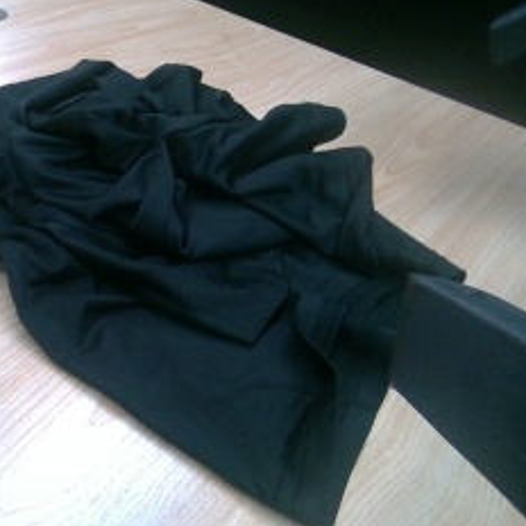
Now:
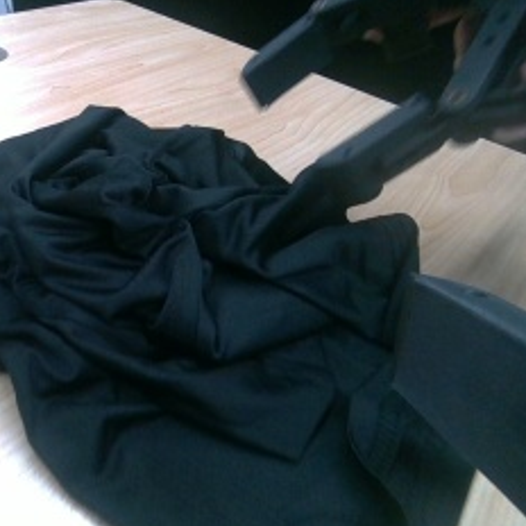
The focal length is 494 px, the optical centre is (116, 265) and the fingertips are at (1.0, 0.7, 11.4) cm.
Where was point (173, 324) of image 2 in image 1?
[146, 223]
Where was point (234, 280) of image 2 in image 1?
[206, 198]
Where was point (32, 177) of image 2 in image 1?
[27, 107]
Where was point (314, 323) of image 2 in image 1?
[275, 237]
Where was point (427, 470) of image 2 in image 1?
[362, 350]
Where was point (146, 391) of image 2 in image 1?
[123, 286]
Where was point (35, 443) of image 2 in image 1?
[25, 322]
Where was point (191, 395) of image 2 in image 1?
[161, 283]
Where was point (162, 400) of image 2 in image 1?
[136, 292]
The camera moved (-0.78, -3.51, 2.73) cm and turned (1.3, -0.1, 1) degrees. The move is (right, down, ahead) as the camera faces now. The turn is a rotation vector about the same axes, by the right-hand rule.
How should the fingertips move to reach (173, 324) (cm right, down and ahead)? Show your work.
Same point in image 1: (146, 223)
Lens distortion: small
Without the rotation = (146, 223) rotated by (-1.3, 0.1, -1) degrees = (146, 234)
Parallax in y = 234 - 324 = -90 px
Pixels from centre = 234 - 265 = -31 px
Depth = (focal length * move down - pixels from centre * move ahead) / parallax = (494 * (-3.51) - (-31) * 2.73) / (-90) = (-1733.94 - (-84.63)) / (-90) = -1649.31 / (-90) = 18.3 cm
Right of the camera = (x - centre x) * depth / focal length = (173 - 116) * 18.3 / 494 = 2.1 cm
Down from the camera = (y - centre y) * depth / focal length = (324 - 265) * 18.3 / 494 = 2.2 cm
From the fingertips = (right, down, depth) - fingertips = (2.1, 2.2, 18.3) - (1.0, 0.7, 11.4) = (1.1, 1.5, 6.9) cm
Between the fingers? no
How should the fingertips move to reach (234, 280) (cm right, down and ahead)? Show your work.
Same point in image 1: (206, 198)
Lens distortion: small
Without the rotation = (206, 198) rotated by (-1.3, 0.1, -1) degrees = (206, 208)
Parallax in y = 208 - 280 = -72 px
Pixels from centre = 208 - 265 = -57 px
Depth = (focal length * move down - pixels from centre * move ahead) / parallax = (494 * (-3.51) - (-57) * 2.73) / (-72) = (-1733.94 - (-155.61)) / (-72) = -1578.33 / (-72) = 21.9 cm
Right of the camera = (x - centre x) * depth / focal length = (234 - 116) * 21.9 / 494 = 5.2 cm
Down from the camera = (y - centre y) * depth / focal length = (280 - 265) * 21.9 / 494 = 0.7 cm
From the fingertips = (right, down, depth) - fingertips = (5.2, 0.7, 21.9) - (1.0, 0.7, 11.4) = (4.2, 0.0, 10.5) cm
Between the fingers? no
